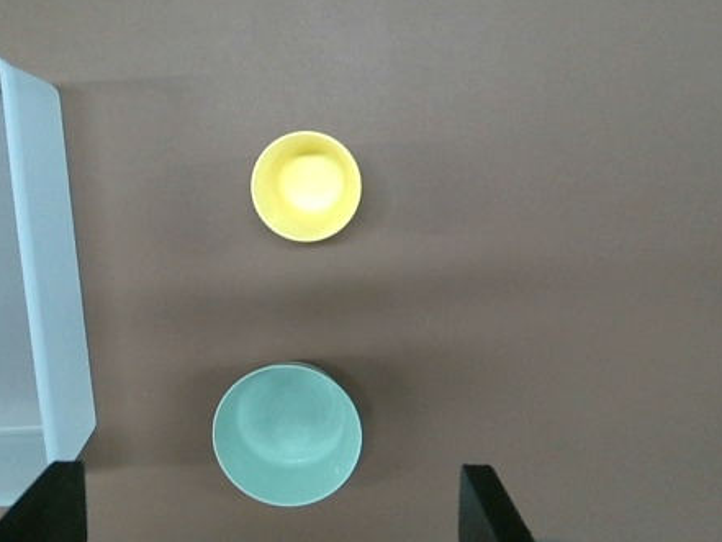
Relative to the surface at (20,136), how far back does the surface at (416,48) sit? 9.9 cm
Relative to the surface at (43,89), how far back does the surface at (683,277) sit? 9.3 cm
Relative to the surface at (482,475), how far back does the surface at (180,454) sit? 41.2 cm
Estimate how far from the lens the surface at (721,153) is. 53.0 cm
